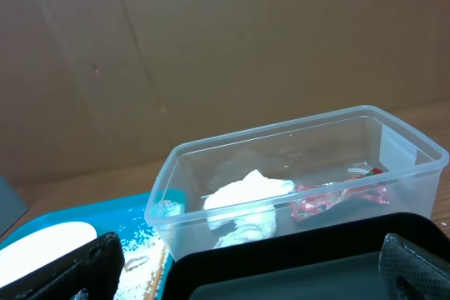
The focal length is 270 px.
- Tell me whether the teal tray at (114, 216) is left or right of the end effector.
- Left
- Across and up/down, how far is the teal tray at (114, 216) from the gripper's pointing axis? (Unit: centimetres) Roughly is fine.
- Left by 23 centimeters and down by 22 centimeters
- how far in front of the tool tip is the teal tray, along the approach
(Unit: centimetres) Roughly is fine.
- About 29 centimeters
